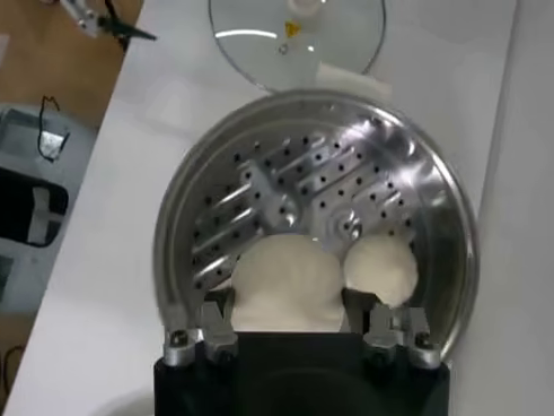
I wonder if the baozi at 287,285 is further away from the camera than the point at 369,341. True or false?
true
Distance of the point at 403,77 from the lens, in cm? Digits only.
64.3
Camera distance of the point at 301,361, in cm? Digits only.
14.8
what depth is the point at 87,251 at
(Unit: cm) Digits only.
52.0
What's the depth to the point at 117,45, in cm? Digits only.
137.3
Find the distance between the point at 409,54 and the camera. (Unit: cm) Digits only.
65.1
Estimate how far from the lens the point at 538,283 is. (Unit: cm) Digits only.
59.5
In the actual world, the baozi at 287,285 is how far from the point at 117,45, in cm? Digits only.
143.7
